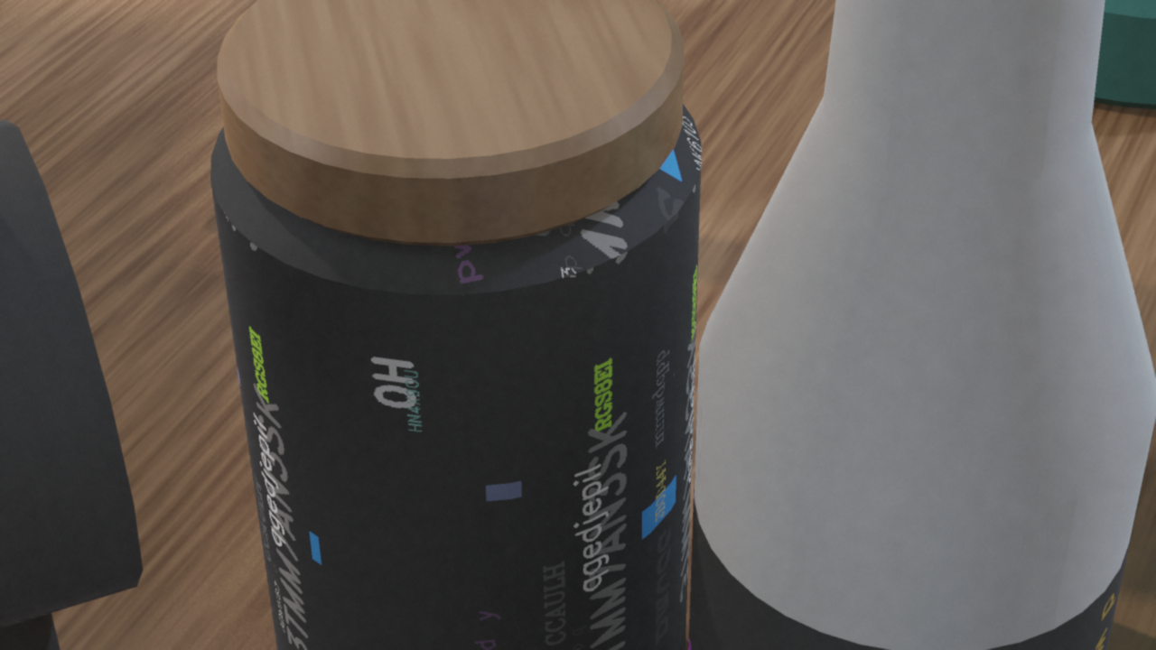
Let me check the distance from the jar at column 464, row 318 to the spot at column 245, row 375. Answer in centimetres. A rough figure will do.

5 cm

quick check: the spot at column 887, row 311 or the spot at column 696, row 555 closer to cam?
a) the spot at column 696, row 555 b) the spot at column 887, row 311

b

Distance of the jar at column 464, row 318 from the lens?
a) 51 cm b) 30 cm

b

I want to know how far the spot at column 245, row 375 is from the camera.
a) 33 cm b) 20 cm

a

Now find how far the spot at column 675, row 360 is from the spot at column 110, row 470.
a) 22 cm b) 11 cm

b

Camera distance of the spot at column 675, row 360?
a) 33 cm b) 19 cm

a

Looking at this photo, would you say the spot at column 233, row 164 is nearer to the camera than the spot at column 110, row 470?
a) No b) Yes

a

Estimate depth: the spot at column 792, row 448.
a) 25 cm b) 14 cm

a

